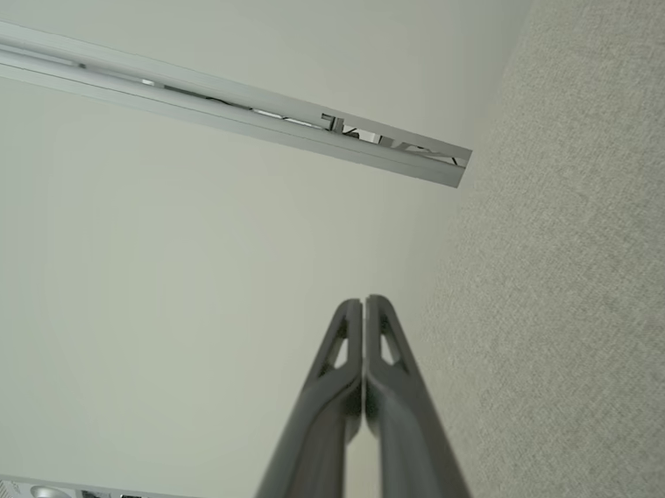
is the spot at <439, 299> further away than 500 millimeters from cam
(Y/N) N
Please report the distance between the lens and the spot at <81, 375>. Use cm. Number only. 79.2
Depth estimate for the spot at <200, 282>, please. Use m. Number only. 0.719
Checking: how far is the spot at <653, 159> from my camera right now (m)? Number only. 0.174
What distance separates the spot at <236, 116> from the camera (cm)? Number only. 58.0
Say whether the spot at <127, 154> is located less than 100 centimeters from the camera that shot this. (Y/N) Y
